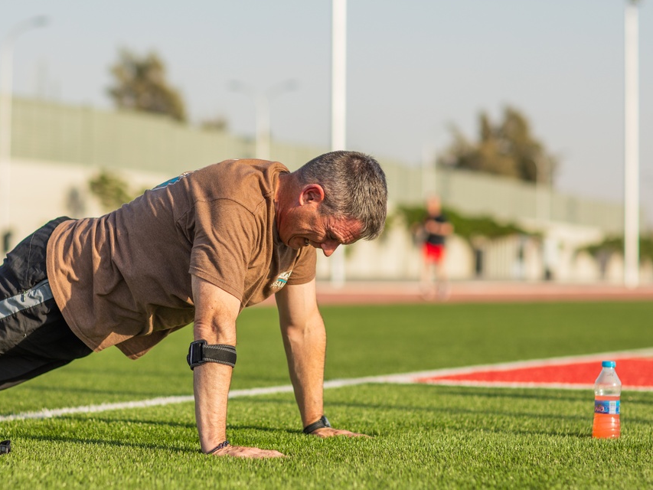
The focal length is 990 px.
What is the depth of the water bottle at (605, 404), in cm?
453.5
